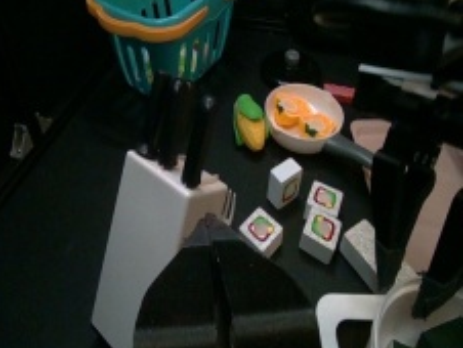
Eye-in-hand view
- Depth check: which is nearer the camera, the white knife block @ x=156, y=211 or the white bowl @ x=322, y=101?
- The white knife block
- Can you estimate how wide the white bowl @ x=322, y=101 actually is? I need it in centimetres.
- 10.4cm
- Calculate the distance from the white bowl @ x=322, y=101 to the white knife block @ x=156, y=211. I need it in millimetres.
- 318mm
